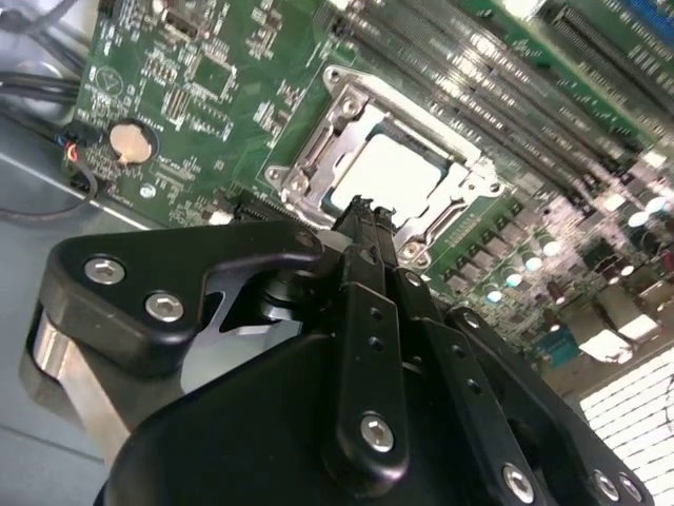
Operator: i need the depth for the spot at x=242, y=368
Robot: approx. 2.9 in
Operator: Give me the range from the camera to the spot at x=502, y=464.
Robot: approx. 2.6 in
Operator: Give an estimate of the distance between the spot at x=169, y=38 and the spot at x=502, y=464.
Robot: approx. 7.6 in
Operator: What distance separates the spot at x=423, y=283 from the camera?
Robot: approx. 5.0 in
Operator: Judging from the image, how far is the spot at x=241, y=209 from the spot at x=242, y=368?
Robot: approx. 5.9 in
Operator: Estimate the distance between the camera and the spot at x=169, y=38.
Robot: approx. 6.9 in
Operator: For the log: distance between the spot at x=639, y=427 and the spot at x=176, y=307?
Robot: approx. 9.3 in
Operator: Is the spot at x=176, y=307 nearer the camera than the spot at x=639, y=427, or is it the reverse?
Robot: the spot at x=176, y=307
